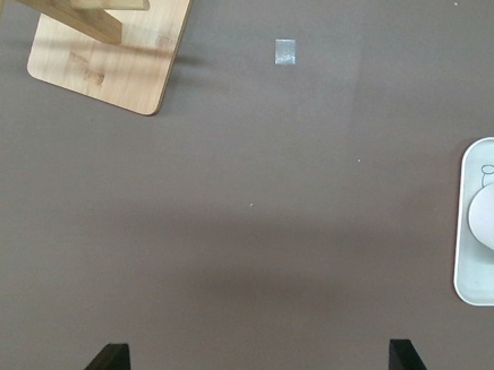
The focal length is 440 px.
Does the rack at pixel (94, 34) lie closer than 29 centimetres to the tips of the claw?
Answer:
no
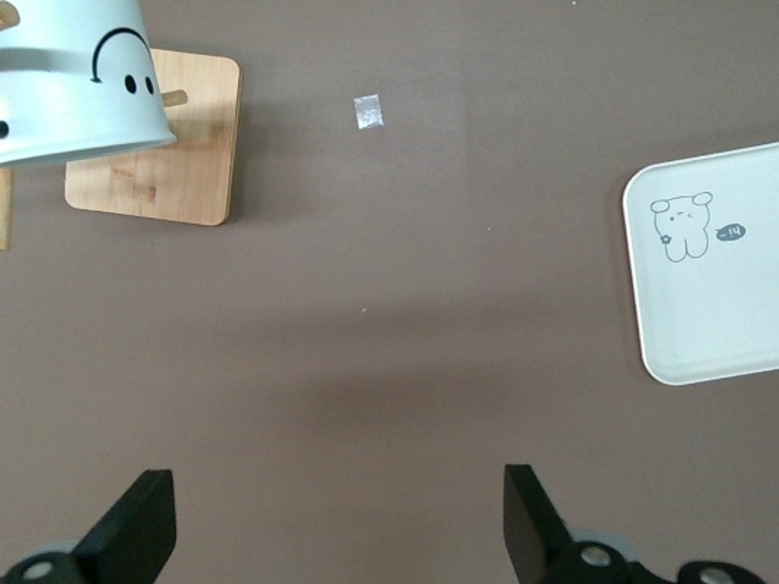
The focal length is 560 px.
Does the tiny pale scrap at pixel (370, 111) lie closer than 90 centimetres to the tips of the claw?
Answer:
yes
